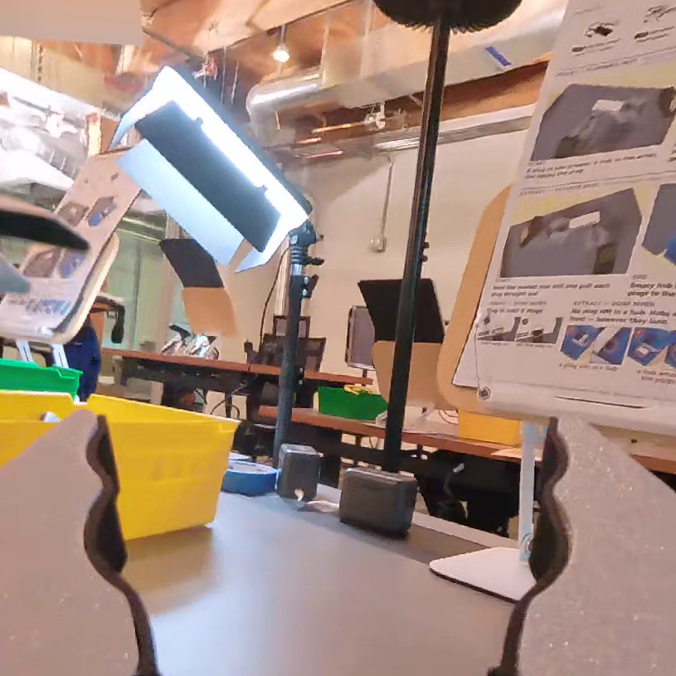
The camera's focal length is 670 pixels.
From the camera's viewpoint, the farther of the point at (658, 553) and the point at (273, 481) is the point at (273, 481).
The point at (649, 99) is at a depth of 63 cm.
Between the point at (41, 536) and the point at (21, 344), the one that lies farther from the camera is the point at (21, 344).
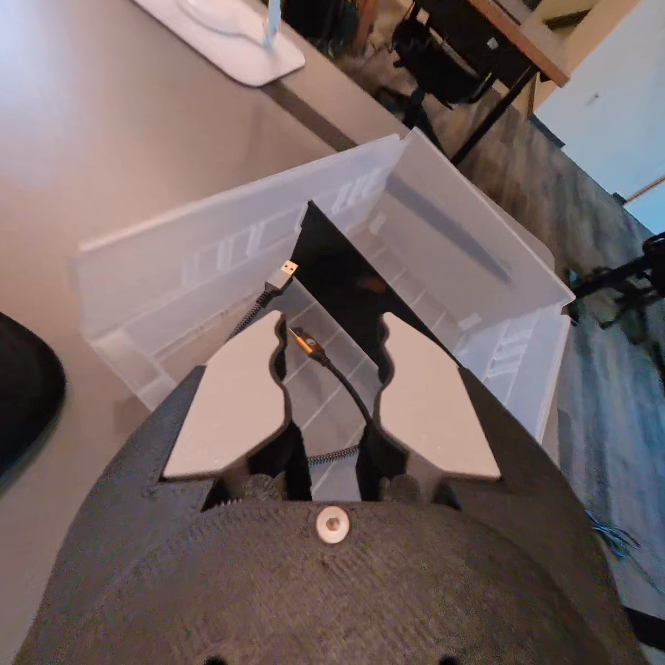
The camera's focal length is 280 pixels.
From the camera's viewpoint, the farther of the point at (383, 69) and the point at (585, 11) is the point at (585, 11).
The point at (1, 114) is at a depth of 21 cm.
Between the point at (653, 318) and the point at (502, 506), the one that lies farther from the camera is the point at (653, 318).
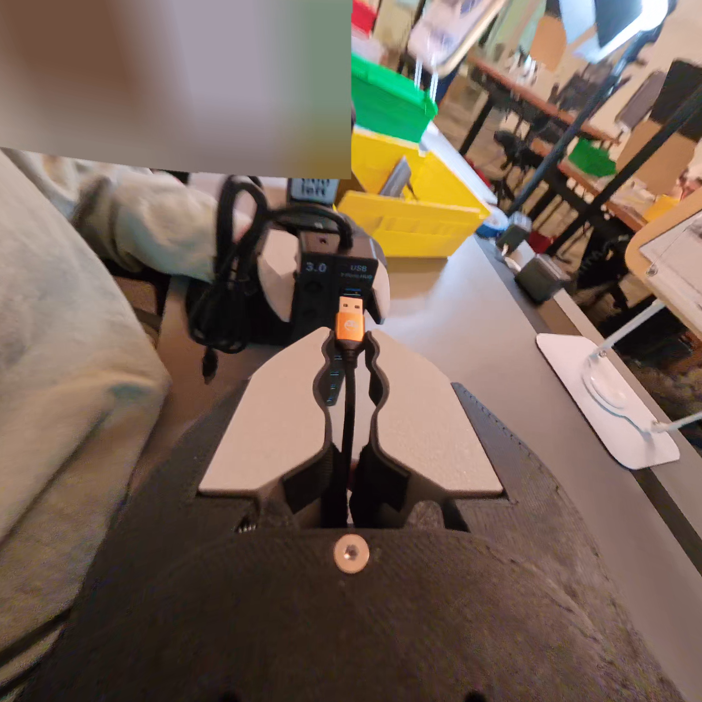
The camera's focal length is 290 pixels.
From the camera's viewpoint, the farther of the point at (27, 285) and the point at (119, 347) is the point at (119, 347).
The point at (424, 336) is at a depth of 41 cm.
Between the point at (643, 265) and the point at (167, 673), the one that lies farther from the camera is the point at (643, 265).
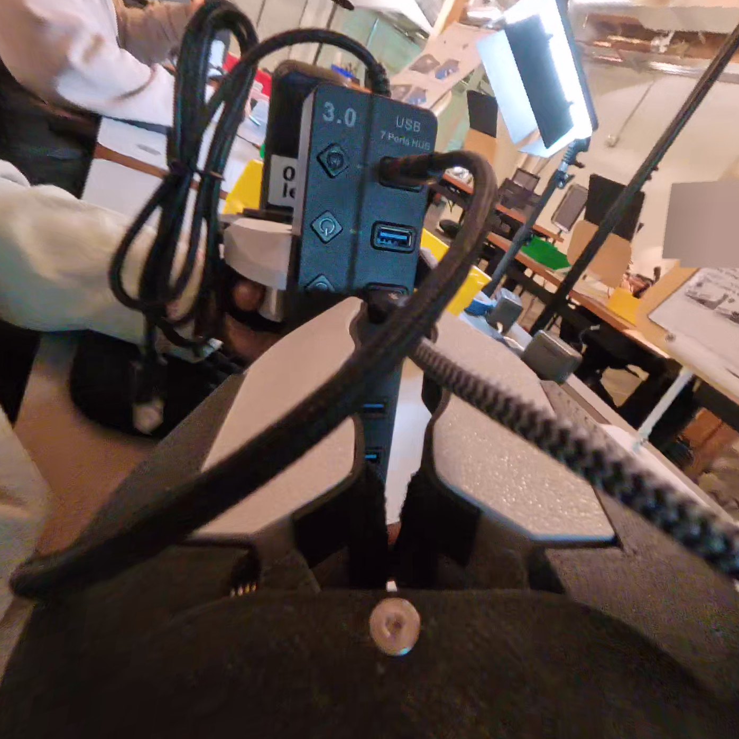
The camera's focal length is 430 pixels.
From the camera's viewpoint, the farther of the point at (592, 443) and the point at (178, 733) is the point at (592, 443).
The point at (278, 335) is at a depth of 20 cm.
Between the point at (607, 205) and the point at (287, 251), the one that lies farther from the camera is the point at (607, 205).
